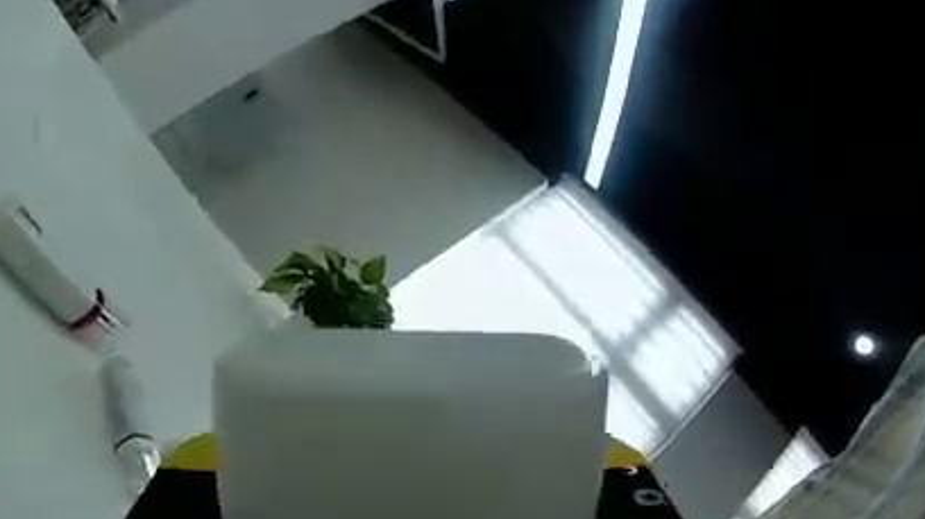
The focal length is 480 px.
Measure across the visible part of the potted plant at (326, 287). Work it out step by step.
Real span ~ 36.0 cm
Opposite edges: (261, 287), (386, 287)
Span in the image = 386 - 261 = 125 px
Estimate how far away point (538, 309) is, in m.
2.628
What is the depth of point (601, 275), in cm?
268.8
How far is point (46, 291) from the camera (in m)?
0.308
